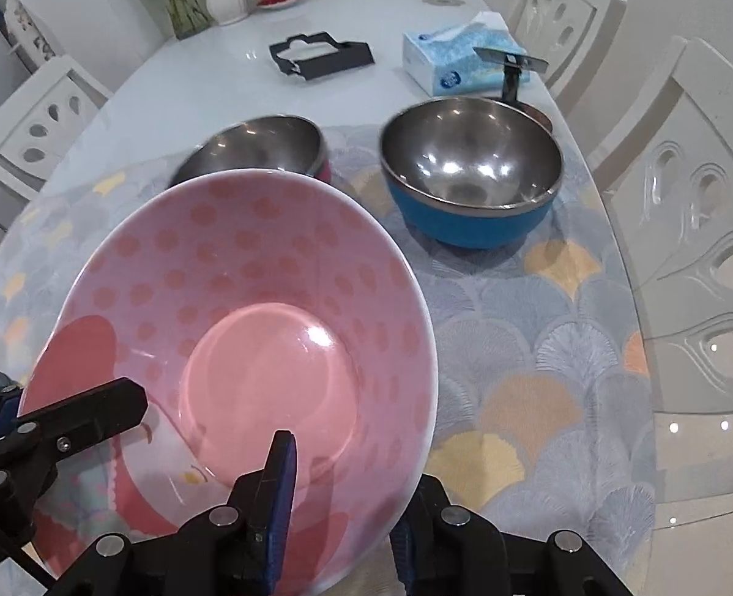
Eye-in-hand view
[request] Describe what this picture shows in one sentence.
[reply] Black gripper fingers are at a pink patterned bowl above a dining table with a scallop-patterned cloth, two metal-lined bowls, a tissue pack and white chairs around it.
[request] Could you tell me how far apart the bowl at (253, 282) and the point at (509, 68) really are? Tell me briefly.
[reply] Estimated: 13.1 inches.
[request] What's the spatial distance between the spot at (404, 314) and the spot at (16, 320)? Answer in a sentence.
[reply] It's about 17.2 inches.
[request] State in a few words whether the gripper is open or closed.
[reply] Partly open, fingers apart
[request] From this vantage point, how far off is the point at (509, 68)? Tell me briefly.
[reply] Roughly 12.0 inches.
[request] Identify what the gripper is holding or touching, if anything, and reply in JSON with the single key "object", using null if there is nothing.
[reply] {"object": "pink bowl"}
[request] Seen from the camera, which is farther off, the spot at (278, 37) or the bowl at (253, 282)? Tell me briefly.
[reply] the spot at (278, 37)
